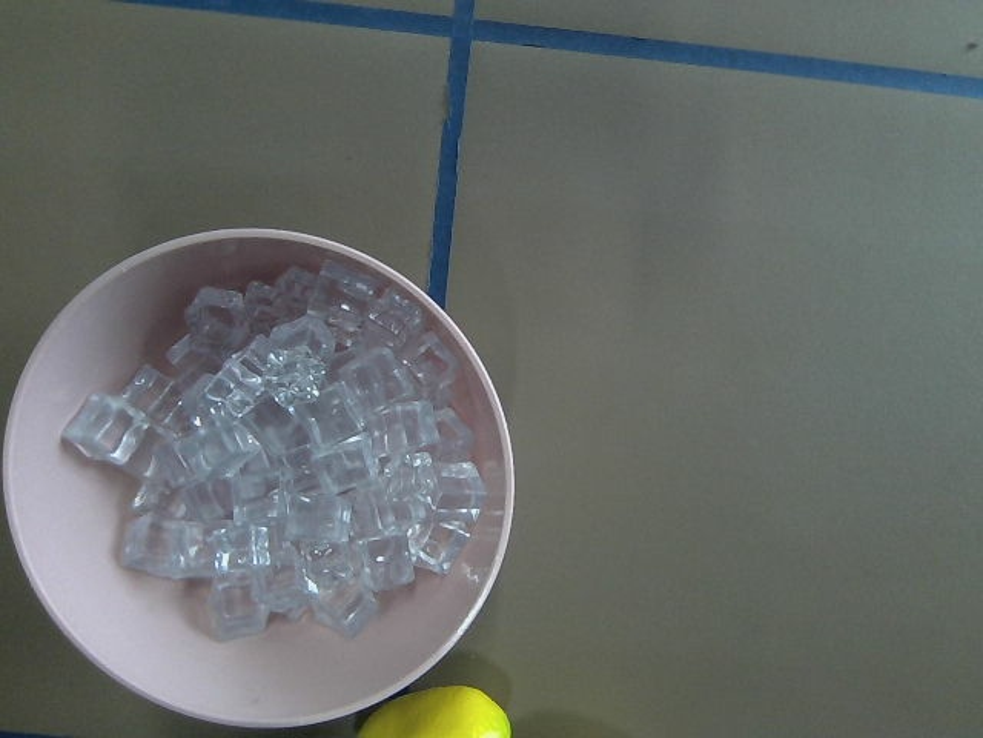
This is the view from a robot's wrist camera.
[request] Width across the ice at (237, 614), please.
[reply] 1.0 inches
